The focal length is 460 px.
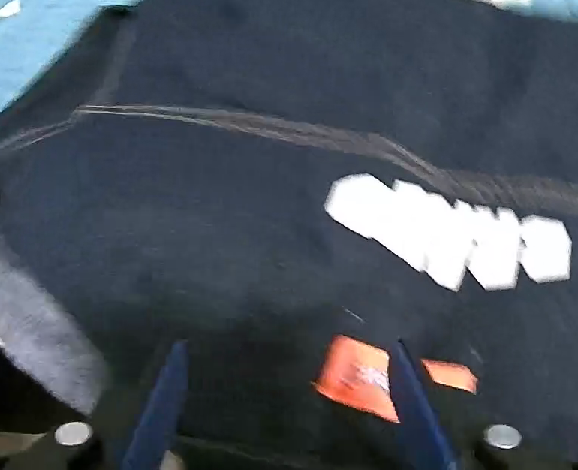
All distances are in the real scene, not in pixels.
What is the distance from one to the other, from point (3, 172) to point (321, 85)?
0.15 m

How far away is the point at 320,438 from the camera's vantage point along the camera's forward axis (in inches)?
4.97

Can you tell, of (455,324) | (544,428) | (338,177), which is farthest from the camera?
(338,177)

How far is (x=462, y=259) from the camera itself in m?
0.16

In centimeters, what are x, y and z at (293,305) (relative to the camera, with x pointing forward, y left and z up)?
(14.9, -0.2, -2.3)

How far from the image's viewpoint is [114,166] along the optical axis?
186mm

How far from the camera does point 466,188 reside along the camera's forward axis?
6.78 inches

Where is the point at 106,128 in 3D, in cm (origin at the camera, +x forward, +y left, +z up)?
(20.0, 8.5, 4.9)

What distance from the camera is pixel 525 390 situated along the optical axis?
0.418 ft

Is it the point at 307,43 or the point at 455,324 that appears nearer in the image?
the point at 455,324

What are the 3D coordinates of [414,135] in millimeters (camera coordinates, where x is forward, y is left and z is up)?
(190, -53, 42)

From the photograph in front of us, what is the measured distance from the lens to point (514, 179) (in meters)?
0.17

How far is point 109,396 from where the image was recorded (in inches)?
3.32

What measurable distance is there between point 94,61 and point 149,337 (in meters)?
0.17

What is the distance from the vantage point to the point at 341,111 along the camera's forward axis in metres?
0.20

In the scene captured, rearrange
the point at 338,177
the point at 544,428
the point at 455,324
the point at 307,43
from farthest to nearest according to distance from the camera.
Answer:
the point at 307,43
the point at 338,177
the point at 455,324
the point at 544,428

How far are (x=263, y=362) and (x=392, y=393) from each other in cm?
4.8

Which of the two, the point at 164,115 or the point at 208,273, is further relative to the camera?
the point at 164,115

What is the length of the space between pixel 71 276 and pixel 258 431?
8.6cm

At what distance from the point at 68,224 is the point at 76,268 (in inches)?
0.84

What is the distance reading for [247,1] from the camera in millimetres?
256

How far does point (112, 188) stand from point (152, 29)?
0.392 ft

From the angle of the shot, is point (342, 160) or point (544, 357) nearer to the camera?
point (544, 357)
